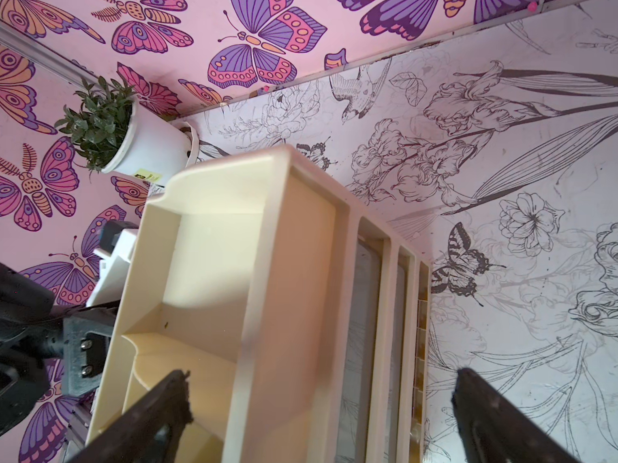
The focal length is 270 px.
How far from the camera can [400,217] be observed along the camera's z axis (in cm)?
35.7

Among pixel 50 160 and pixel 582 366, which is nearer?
pixel 582 366

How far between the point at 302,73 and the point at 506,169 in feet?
1.314

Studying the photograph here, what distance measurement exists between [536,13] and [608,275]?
0.306 meters

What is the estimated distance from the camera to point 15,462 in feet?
2.076

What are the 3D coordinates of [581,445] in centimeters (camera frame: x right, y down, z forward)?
(23.7, 17.3, 22.6)

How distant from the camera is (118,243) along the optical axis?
28.9 centimetres

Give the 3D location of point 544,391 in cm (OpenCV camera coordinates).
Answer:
(22.1, 14.1, 24.6)

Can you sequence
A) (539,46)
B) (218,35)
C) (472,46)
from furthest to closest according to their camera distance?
(218,35) → (472,46) → (539,46)

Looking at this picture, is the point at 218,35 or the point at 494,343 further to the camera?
the point at 218,35

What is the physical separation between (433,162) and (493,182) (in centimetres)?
7.3

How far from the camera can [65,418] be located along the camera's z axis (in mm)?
700

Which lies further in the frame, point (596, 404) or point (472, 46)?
point (472, 46)

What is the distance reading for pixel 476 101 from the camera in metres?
0.335

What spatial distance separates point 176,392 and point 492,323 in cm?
30.5

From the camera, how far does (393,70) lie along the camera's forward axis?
16.19 inches

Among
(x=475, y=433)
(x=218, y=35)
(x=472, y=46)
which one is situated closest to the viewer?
(x=475, y=433)

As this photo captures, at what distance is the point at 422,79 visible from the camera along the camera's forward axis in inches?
15.03

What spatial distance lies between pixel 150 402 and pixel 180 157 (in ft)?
2.117

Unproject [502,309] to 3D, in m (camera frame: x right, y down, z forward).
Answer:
(0.203, 0.076, 0.277)

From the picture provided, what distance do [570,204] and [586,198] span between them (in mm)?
14

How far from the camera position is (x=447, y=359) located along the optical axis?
0.966ft

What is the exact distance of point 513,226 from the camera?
11.29 inches
